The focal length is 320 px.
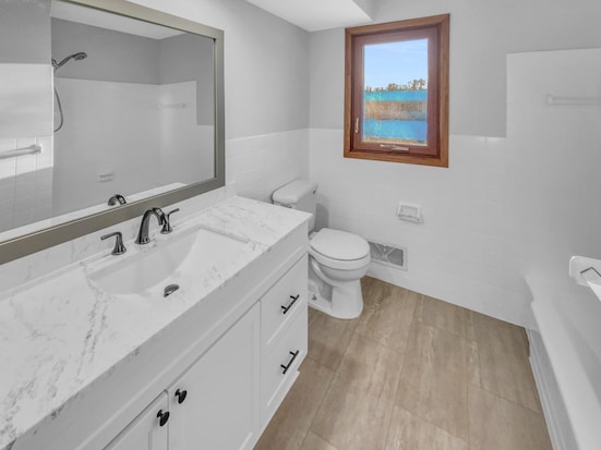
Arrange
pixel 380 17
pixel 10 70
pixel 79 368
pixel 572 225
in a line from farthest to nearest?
pixel 380 17, pixel 572 225, pixel 10 70, pixel 79 368

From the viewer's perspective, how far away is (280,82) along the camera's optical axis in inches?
88.8

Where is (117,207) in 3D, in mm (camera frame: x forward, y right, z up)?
(1256, -726, 69)

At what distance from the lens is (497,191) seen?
2.04 meters

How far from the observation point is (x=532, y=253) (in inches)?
78.3

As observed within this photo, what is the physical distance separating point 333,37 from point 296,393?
2.47 metres

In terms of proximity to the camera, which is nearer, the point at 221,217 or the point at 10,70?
the point at 10,70

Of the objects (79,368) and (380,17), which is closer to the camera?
(79,368)

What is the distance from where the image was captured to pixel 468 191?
2.15m

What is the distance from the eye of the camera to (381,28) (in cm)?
228

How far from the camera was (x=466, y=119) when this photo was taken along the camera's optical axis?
207cm

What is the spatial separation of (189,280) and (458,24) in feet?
7.20

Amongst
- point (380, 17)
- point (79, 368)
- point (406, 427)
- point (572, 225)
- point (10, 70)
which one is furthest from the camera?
point (380, 17)

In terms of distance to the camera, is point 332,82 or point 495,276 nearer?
point 495,276

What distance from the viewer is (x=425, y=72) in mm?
2224

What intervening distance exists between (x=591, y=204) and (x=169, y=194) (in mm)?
2221

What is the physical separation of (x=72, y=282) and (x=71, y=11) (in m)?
0.91

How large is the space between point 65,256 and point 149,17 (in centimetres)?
100

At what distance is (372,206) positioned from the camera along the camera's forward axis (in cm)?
255

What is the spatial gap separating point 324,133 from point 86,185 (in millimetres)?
1879

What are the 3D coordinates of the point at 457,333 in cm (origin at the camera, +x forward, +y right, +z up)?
(205, 100, -70)

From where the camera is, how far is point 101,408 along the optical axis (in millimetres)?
664

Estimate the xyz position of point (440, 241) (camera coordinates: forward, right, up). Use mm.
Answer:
(2323, 1008, -118)
